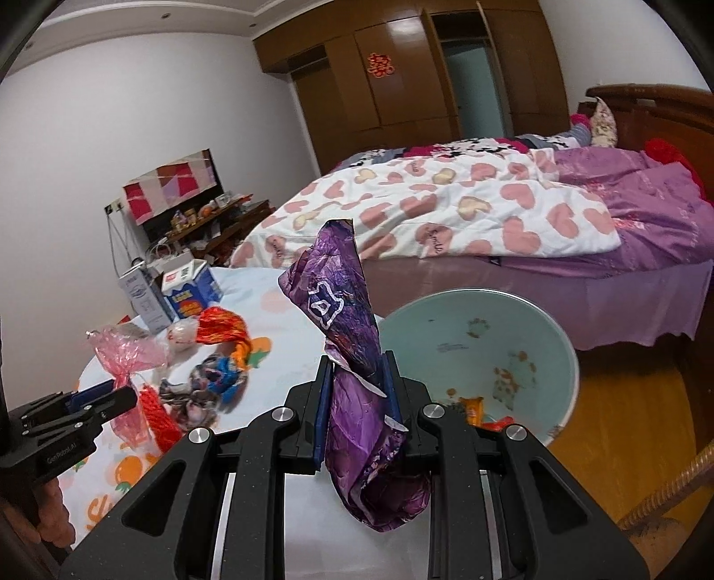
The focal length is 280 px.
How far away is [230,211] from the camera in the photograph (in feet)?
7.33

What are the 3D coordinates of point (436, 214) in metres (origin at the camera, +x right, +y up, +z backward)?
(0.236, 0.222, -0.738)

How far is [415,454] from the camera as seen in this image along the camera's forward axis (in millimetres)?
65

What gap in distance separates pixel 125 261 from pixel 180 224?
57.0 cm

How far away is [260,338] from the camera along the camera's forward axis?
12.53 inches

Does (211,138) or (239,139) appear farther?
(239,139)

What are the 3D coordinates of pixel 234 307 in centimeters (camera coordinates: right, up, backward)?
(-18.4, -2.3, -40.3)

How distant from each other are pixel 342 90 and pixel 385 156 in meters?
1.86

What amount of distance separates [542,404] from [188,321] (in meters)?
0.46

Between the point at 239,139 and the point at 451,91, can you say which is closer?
the point at 451,91

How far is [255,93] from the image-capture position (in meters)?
2.71

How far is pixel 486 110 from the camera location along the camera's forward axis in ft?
9.30

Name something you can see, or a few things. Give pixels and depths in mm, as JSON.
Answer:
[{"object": "crumpled purple foil wrapper", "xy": [357, 402], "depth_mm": 91}]

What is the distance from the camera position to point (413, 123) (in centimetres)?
266.4

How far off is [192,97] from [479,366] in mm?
3183

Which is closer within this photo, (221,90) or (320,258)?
(320,258)

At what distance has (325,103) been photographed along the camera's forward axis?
330.9cm

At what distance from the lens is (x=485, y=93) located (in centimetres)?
268.3
